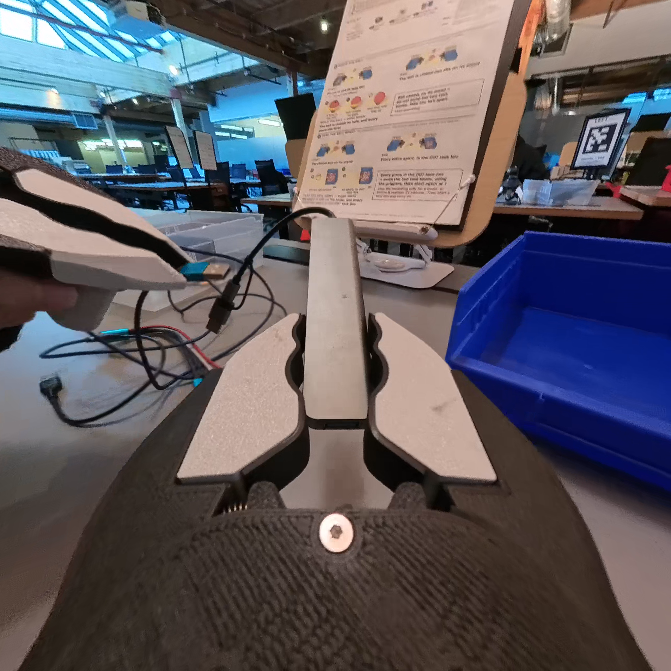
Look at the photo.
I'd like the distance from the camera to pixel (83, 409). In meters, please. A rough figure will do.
0.25 m
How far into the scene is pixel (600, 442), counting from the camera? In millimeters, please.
175 mm
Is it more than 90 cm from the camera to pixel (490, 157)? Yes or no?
no
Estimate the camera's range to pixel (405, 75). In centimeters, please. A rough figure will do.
44 cm
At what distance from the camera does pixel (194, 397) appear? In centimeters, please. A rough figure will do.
8 cm
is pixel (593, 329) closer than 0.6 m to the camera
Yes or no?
yes
